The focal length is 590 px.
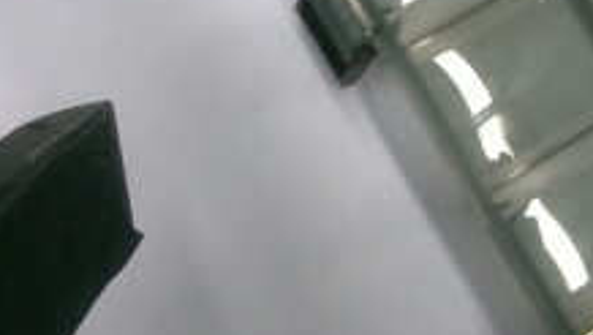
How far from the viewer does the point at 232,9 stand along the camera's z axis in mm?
174

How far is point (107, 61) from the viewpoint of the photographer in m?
0.179

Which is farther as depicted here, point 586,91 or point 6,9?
point 6,9

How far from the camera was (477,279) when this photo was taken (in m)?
0.163

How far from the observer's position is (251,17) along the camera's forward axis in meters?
0.173

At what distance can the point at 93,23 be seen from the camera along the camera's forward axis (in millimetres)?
180

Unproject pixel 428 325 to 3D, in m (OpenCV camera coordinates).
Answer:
(0.037, 0.044, 0.165)

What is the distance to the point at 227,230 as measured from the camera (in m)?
0.174

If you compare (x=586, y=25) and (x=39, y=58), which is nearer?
(x=586, y=25)

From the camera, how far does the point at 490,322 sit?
0.533 ft

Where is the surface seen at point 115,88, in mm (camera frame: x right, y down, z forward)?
(-52, -23, 179)

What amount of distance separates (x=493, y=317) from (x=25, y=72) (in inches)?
6.01

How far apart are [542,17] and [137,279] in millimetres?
138

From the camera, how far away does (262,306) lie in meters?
0.172

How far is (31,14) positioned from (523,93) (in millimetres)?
146

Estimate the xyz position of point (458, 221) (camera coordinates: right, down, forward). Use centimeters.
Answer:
(4.6, 1.5, 16.4)

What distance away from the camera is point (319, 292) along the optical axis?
0.170m

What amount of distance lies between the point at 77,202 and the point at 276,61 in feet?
0.338

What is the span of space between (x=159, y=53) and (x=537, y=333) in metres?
0.134

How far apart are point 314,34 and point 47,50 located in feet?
0.263

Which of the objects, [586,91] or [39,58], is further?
[39,58]
